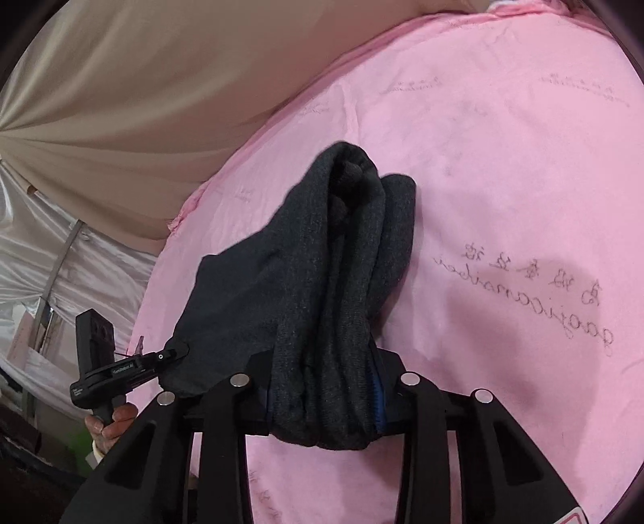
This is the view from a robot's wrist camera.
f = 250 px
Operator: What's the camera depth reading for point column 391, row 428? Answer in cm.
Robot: 6.8
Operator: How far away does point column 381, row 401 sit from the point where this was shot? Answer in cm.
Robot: 7.6
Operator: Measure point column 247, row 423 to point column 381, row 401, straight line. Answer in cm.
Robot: 4.6
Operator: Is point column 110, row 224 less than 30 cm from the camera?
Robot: nope
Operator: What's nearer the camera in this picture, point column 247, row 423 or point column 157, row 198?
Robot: point column 247, row 423
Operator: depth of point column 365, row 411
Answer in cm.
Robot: 7.7
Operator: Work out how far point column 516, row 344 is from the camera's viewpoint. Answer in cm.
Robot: 9.0
